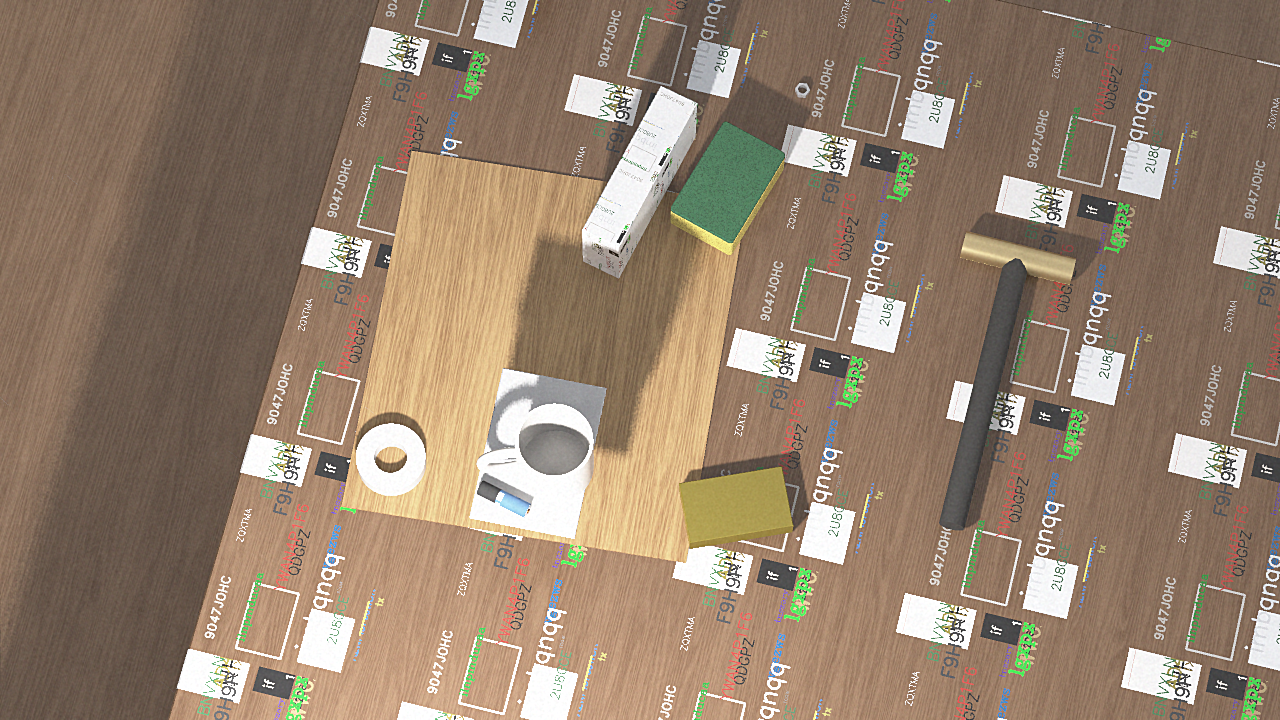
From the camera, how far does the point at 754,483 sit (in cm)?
369.0

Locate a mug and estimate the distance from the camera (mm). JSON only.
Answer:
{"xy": [548, 453], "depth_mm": 3563}

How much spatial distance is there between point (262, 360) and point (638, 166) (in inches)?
33.41

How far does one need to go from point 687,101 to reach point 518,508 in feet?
1.512

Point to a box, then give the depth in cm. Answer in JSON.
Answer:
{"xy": [639, 182], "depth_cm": 370.9}

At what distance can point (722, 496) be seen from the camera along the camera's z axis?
145.11 inches

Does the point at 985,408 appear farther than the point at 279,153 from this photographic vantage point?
No

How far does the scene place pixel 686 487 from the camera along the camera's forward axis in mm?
3688

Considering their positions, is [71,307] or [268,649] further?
[71,307]

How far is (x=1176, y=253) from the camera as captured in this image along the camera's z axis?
3792 mm

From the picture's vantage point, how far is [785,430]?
373.5 centimetres

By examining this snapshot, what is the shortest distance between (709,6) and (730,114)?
11.7cm

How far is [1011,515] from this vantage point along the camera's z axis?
12.174ft

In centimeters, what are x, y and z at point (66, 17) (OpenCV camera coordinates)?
(-67.5, -40.3, 454.8)

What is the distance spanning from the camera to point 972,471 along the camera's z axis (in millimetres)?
3699

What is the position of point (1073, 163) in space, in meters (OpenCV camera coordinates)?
(0.428, -0.194, 3.819)

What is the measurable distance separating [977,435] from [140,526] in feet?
3.636

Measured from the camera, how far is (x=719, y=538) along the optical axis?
3676 millimetres

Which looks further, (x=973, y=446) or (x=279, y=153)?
(x=279, y=153)
